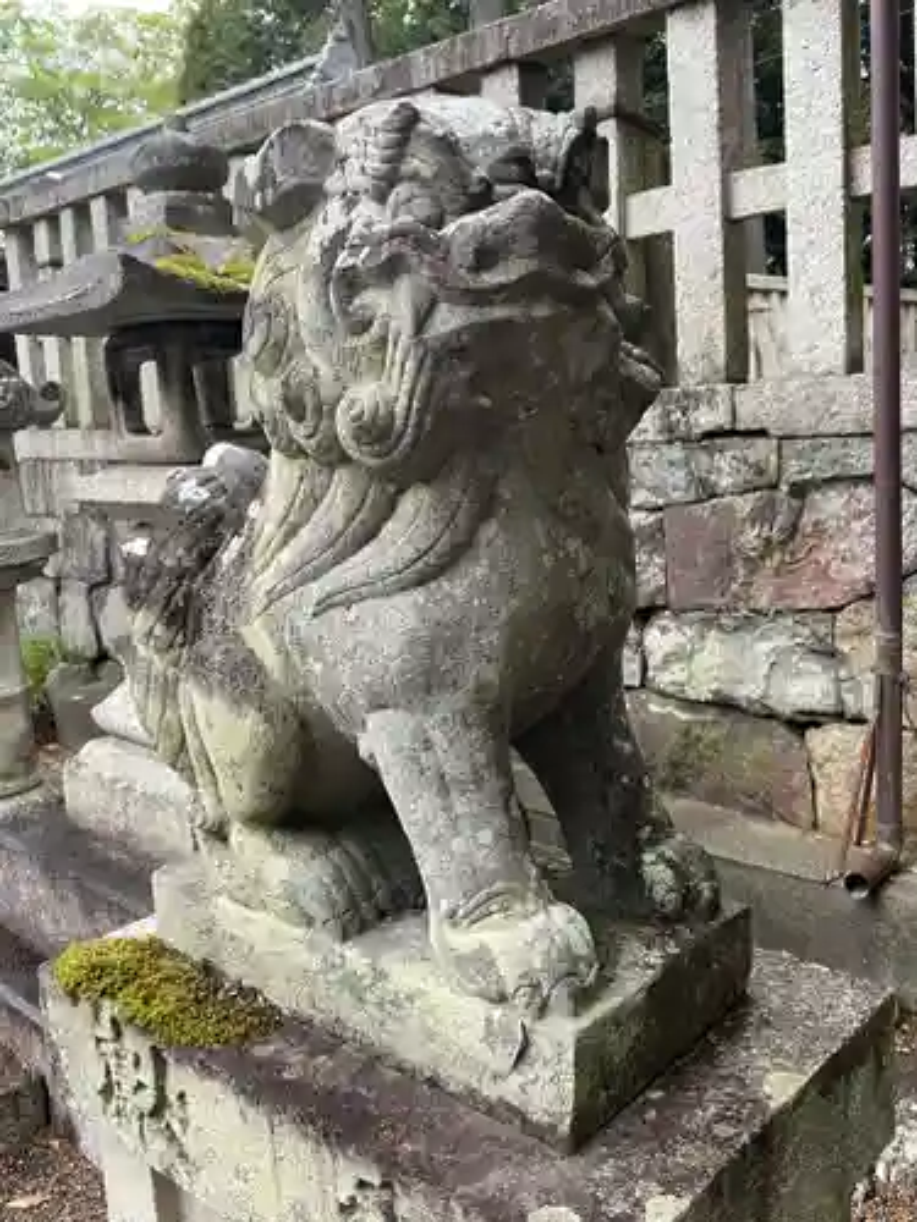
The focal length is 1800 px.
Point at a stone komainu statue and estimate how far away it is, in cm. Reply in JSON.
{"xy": [424, 551], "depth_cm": 157.9}
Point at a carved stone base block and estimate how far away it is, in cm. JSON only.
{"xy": [473, 1030], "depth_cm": 159.3}
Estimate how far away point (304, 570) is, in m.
1.65
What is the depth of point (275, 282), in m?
1.61
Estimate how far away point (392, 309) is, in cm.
149.8
